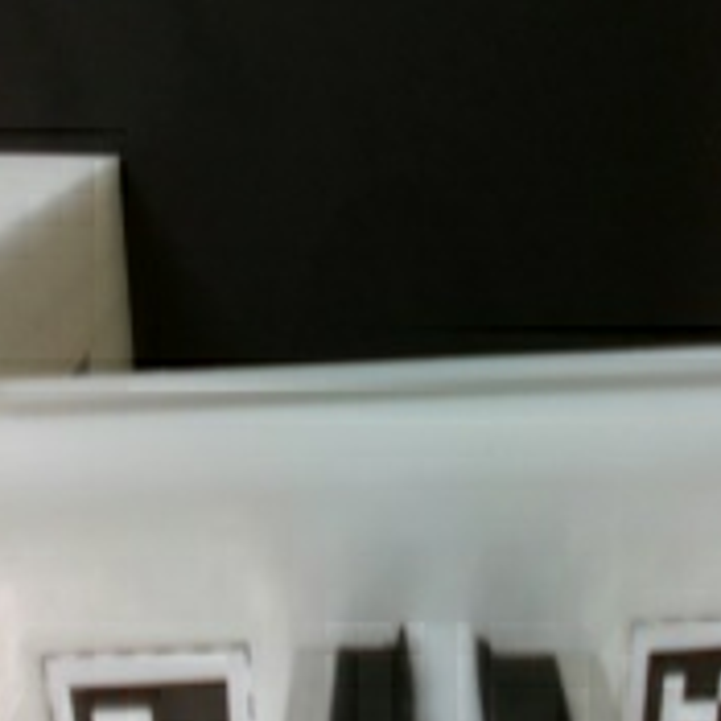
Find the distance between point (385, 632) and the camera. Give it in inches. 4.3 inches
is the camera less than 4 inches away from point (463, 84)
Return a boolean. False
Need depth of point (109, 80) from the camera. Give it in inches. 5.1 inches
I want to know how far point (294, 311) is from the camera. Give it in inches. 5.3 inches
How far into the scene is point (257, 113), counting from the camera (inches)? 5.1 inches
